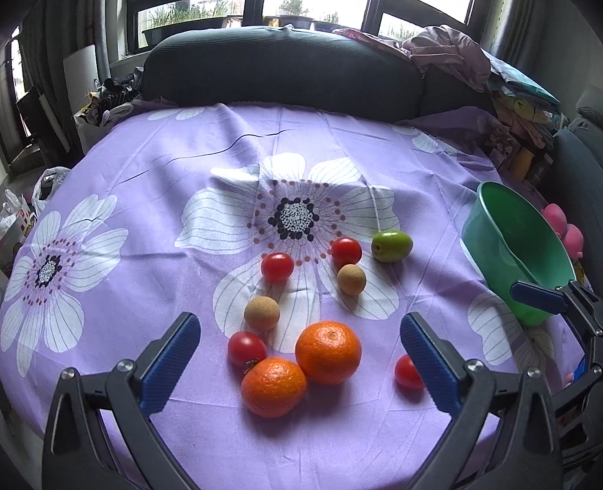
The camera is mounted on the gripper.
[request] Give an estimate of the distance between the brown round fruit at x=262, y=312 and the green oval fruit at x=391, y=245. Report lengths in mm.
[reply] About 134mm apart.
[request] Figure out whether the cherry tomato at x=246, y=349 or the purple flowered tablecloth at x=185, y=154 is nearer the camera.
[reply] the cherry tomato
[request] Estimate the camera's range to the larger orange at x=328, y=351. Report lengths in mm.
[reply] Approximately 136mm.
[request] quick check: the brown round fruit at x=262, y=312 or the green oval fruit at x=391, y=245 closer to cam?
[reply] The brown round fruit is nearer the lens.
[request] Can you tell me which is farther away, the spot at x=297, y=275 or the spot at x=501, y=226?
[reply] The spot at x=501, y=226 is farther.
